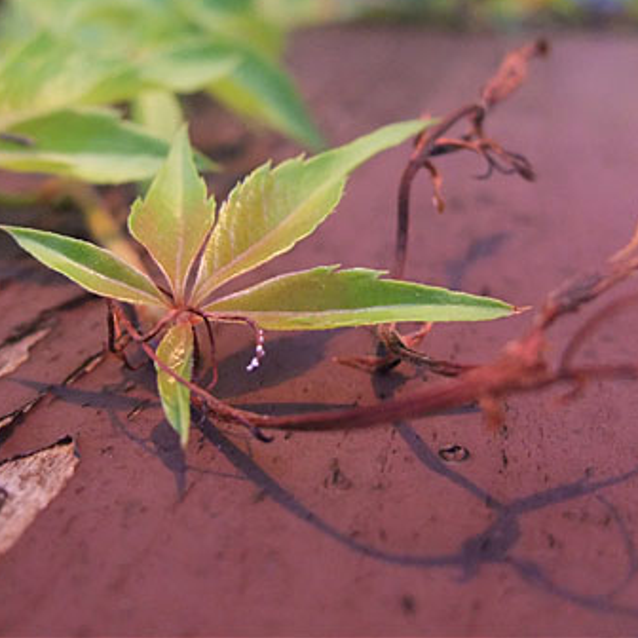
Q1. distance camera the green seedling shoot seen at (236, 253)
No need to be exact.
A1. 14 cm

Q2. Distance of the reddish vine stem seen at (559, 302) from the lens? No need to be exact.
A2. 12 cm

Q3. Tell me how far into the scene the green leaf seen at (354, 300) sits, measured from the camera. No need to be exact.
A3. 13 cm

Q4. Tell me the distance between the camera and pixel (578, 515). No need to be exact.
A4. 12 cm

Q5. Give me the range from the camera to pixel (392, 513). No need to be exact.
A5. 12 cm

Q6. Estimate the true distance between the reddish vine stem seen at (559, 302) and the green seedling shoot seen at (236, 253). No need to be exact.
A6. 4 cm

Q7. Find the distance between pixel (581, 566) and the camera. No need to be exact.
A7. 12 cm

